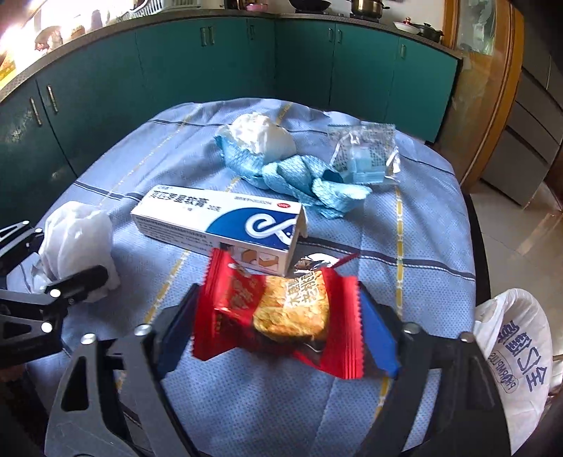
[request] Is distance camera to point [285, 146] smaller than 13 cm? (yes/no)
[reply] No
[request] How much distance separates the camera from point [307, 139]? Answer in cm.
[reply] Depth: 24.9 cm.
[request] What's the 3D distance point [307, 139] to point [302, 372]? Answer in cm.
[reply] Roughly 24.2 cm.
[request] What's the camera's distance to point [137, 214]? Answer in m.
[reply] Maybe 0.146 m.
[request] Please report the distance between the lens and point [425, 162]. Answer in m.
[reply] Roughly 0.235 m.
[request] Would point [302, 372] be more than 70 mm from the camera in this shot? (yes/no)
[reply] Yes
